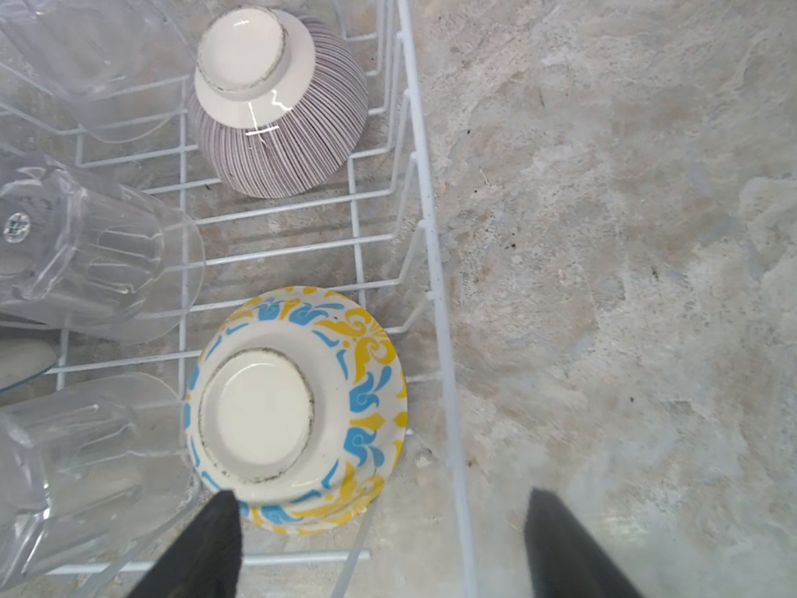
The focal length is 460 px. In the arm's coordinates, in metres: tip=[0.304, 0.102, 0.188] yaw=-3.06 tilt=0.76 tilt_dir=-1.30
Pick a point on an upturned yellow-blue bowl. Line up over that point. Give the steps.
Upturned yellow-blue bowl: at (293, 405)
Where the gripper would land: (432, 437)
Gap right in the image ≈ -0.053 m
Gap up in the image ≈ 0.019 m
Image right, in the arm's axes = (cos(yaw), sin(yaw)) = (cos(-3.06), sin(-3.06)) = (-0.997, -0.082)
Image up, in the arm's axes = (-sin(yaw), cos(yaw)) = (0.082, -0.997)
Move = gap right × image right + gap up × image up = -0.053 × (-0.997, -0.082) + 0.019 × (0.082, -0.997) = (0.054, -0.015) m
Goal = tip + move = (0.304, 0.102) + (0.054, -0.015) = (0.358, 0.087) m
Distance to move = √(0.054² + (-0.015)²) = 0.056 m
Already lined up (within 0.02 m)? 0.056 ≥ 0.02, so no
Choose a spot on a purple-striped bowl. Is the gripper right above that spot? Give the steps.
Purple-striped bowl: at (279, 105)
Where the gripper would land: (432, 437)
Gap right in the image ≈ -0.067 m
Gap up in the image ≈ 0.157 m
Image right, in the arm's axes = (cos(yaw), sin(yaw)) = (cos(-3.06), sin(-3.06)) = (-0.997, -0.082)
Image up, in the arm's axes = (-sin(yaw), cos(yaw)) = (0.082, -0.997)
Move = gap right × image right + gap up × image up = -0.067 × (-0.997, -0.082) + 0.157 × (0.082, -0.997) = (0.080, -0.151) m
Goal = tip + move = (0.304, 0.102) + (0.080, -0.151) = (0.384, -0.049) m
Distance to move = √(0.080² + (-0.151)²) = 0.171 m
Lined up (within 0.02 m)? 0.171 ≥ 0.02, so no
